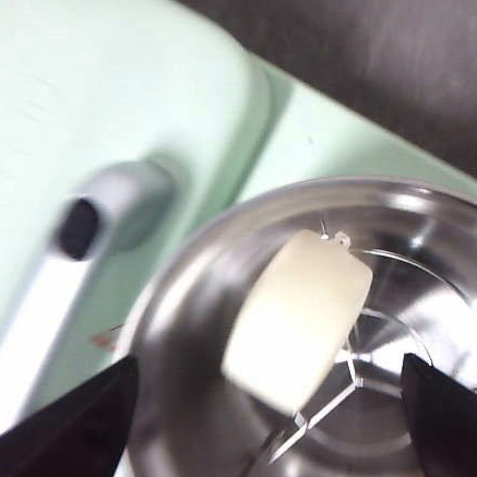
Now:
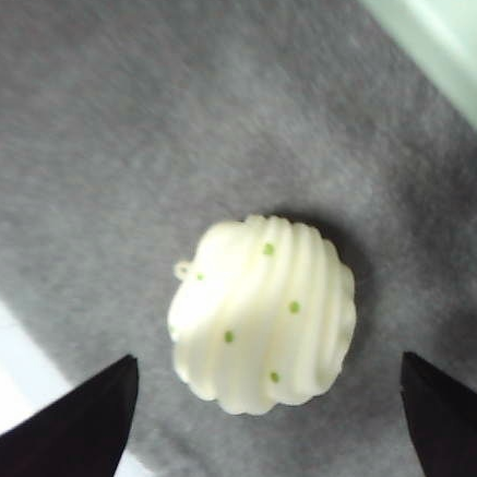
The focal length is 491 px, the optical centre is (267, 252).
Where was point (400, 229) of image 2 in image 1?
out of view
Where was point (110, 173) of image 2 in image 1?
out of view
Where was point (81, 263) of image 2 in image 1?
out of view
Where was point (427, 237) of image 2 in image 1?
out of view
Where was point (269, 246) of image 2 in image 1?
out of view
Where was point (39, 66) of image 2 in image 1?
out of view
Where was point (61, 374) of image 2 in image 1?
out of view
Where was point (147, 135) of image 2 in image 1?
out of view
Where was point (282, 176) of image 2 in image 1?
out of view
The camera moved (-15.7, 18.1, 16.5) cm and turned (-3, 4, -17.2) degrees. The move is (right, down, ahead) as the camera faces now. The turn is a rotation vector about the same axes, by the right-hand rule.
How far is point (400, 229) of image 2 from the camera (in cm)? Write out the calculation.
Same point in image 1: out of view, so can't triangulate
Estimated depth ≈ 14.7 cm
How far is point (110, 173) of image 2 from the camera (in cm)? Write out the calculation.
Same point in image 1: out of view, so can't triangulate
Estimated depth ≈ 16.0 cm
